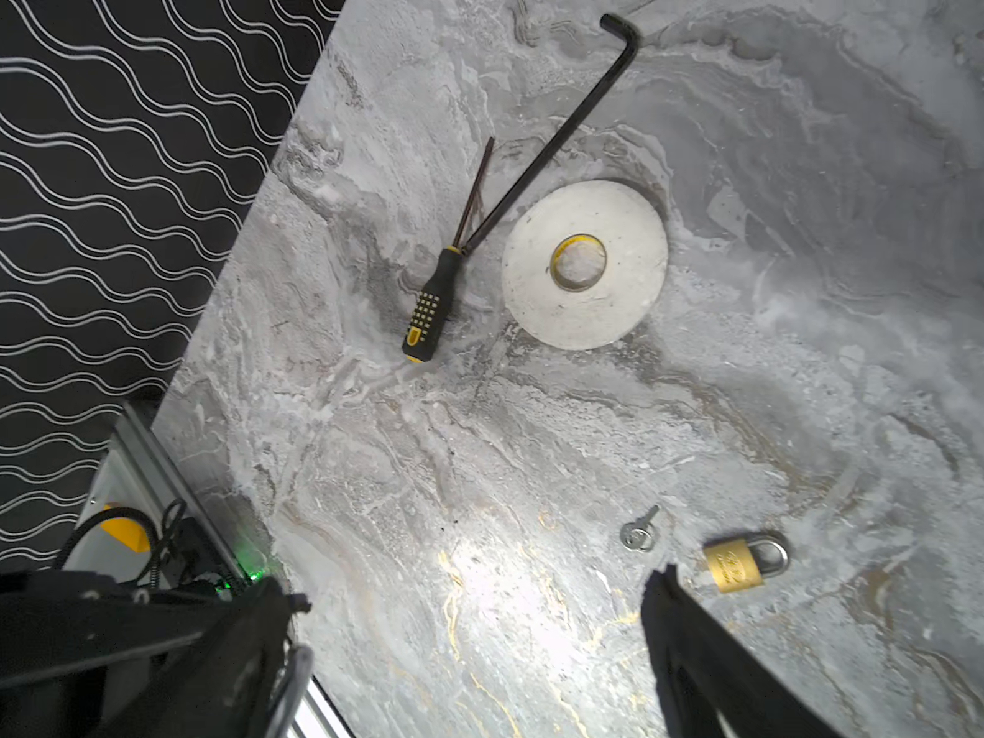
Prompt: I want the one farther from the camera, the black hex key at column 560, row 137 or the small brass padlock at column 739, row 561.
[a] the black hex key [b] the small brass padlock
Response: a

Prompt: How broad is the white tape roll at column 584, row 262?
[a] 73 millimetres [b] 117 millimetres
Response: b

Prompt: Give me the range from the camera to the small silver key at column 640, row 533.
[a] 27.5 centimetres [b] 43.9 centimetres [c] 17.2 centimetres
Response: a

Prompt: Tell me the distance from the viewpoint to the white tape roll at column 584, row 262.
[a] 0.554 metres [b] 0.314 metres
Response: b

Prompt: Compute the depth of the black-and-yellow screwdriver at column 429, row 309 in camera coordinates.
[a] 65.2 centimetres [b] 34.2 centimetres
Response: b

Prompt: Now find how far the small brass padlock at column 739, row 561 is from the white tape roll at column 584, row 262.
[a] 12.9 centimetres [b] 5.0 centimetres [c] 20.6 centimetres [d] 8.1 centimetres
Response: c

